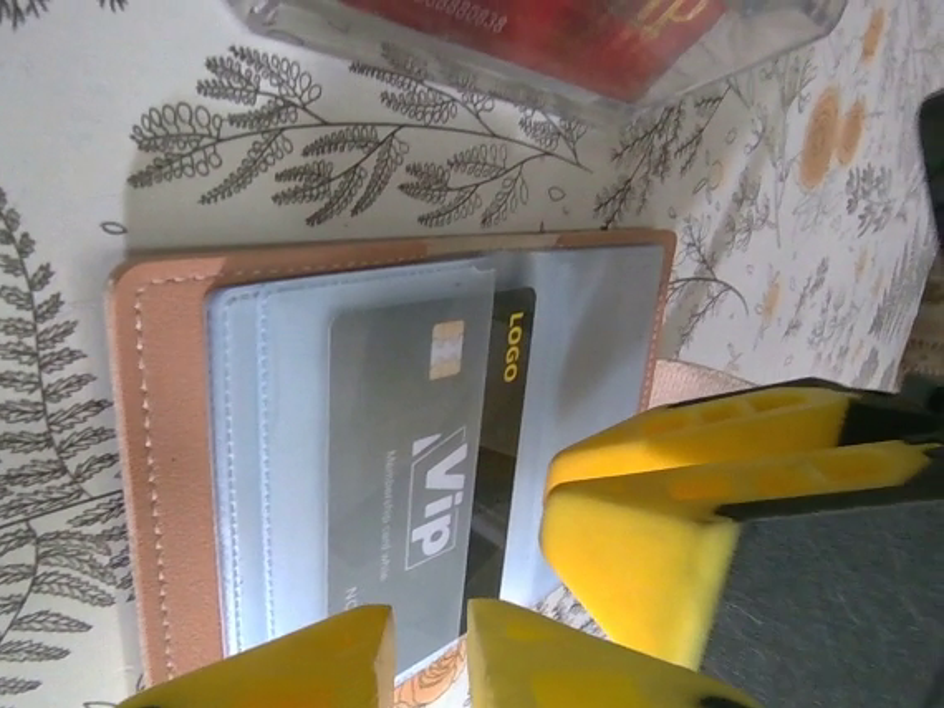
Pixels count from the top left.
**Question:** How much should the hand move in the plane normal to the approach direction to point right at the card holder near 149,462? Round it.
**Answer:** 4 cm to the left / 2 cm up

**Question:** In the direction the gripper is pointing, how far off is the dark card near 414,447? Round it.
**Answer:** Roughly 4 cm

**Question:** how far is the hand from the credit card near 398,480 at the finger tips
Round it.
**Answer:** Roughly 4 cm

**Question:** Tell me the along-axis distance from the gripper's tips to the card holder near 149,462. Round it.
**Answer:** Roughly 1 cm

